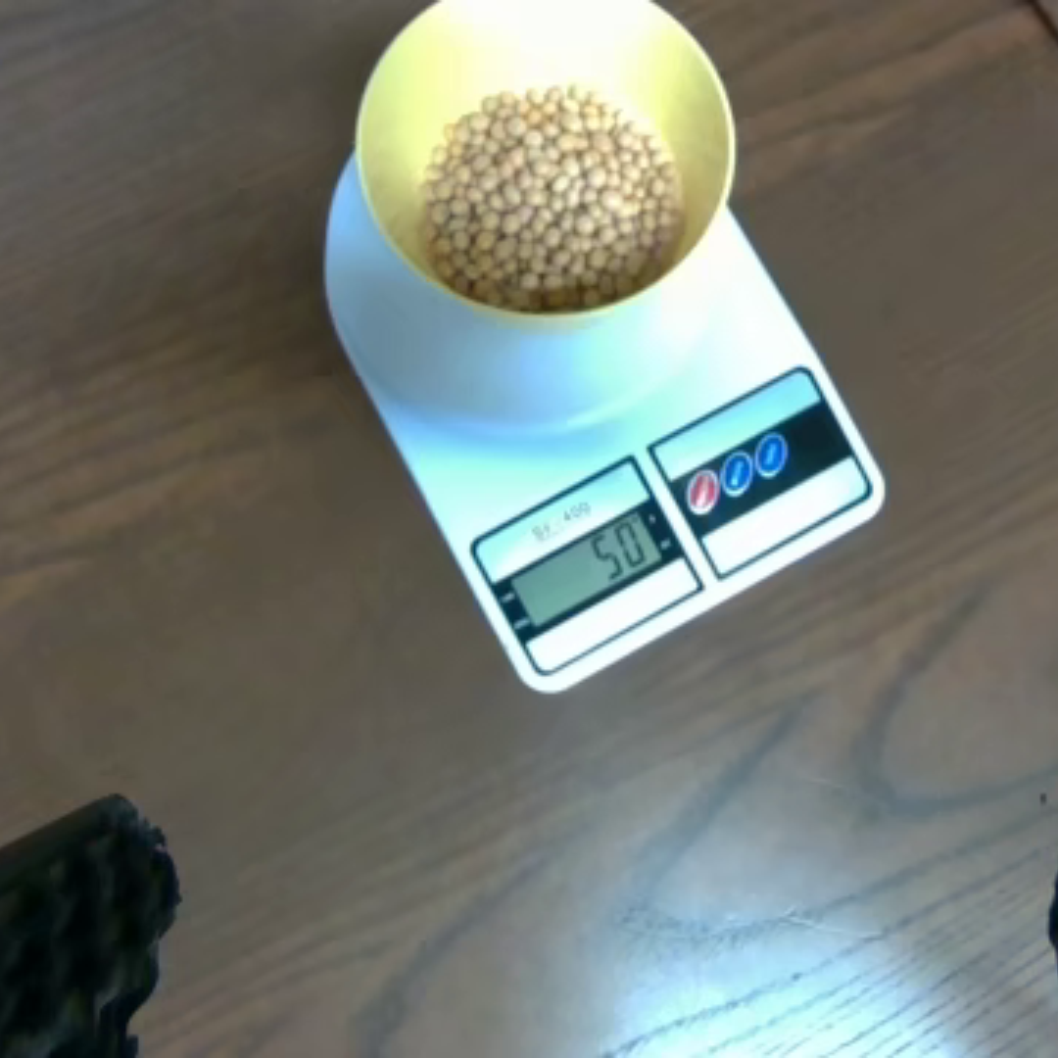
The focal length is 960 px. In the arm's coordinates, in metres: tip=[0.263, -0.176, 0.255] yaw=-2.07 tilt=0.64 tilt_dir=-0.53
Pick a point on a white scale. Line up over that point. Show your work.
White scale: pixel (624, 518)
Spot straight below the gripper: (597, 754)
Gap right in the picture ≈ 0.008 m
Gap up in the picture ≈ 0.084 m
Picture right, in the arm's axes = (cos(yaw), sin(yaw)) = (cos(-2.07), sin(-2.07)) = (-0.479, -0.878)
Picture up, in the arm's axes = (-sin(yaw), cos(yaw)) = (0.878, -0.479)
Move = gap right × picture right + gap up × picture up = 0.008 × (-0.479, -0.878) + 0.084 × (0.878, -0.479) = (0.070, -0.047) m
Target = tip + move = (0.263, -0.176) + (0.070, -0.047) = (0.333, -0.223) m
Distance to move = √(0.070² + (-0.047)²) = 0.084 m
Lined up before moving (within 0.02 m)? 0.084 ≥ 0.02, so no
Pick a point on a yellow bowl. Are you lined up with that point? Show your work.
Yellow bowl: pixel (480, 48)
Spot straight below the gripper: (597, 754)
Gap right in the picture ≈ -0.045 m
Gap up in the picture ≈ 0.236 m
Picture right, in the arm's axes = (cos(yaw), sin(yaw)) = (cos(-2.07), sin(-2.07)) = (-0.479, -0.878)
Picture up, in the arm's axes = (-sin(yaw), cos(yaw)) = (0.878, -0.479)
Move = gap right × picture right + gap up × picture up = -0.045 × (-0.479, -0.878) + 0.236 × (0.878, -0.479) = (0.229, -0.074) m
Target = tip + move = (0.263, -0.176) + (0.229, -0.074) = (0.492, -0.250) m
Distance to move = √(0.229² + (-0.074)²) = 0.241 m
Lined up (within 0.02 m)? 0.241 ≥ 0.02, so no
